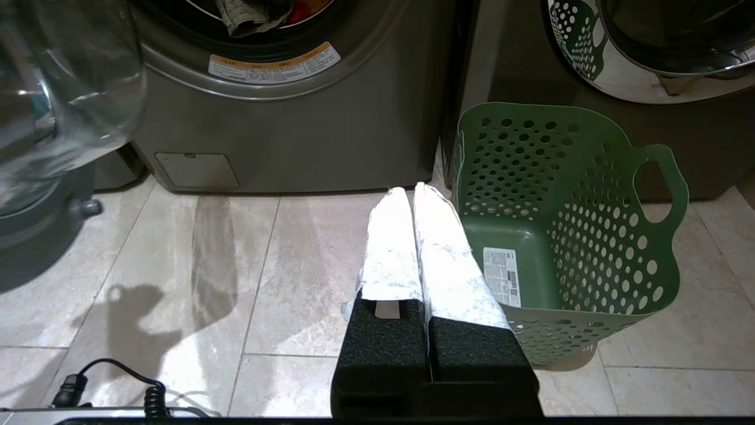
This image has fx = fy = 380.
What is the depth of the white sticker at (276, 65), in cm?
69.4
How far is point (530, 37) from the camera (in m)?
0.61
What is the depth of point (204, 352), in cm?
70.7
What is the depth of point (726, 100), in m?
0.68
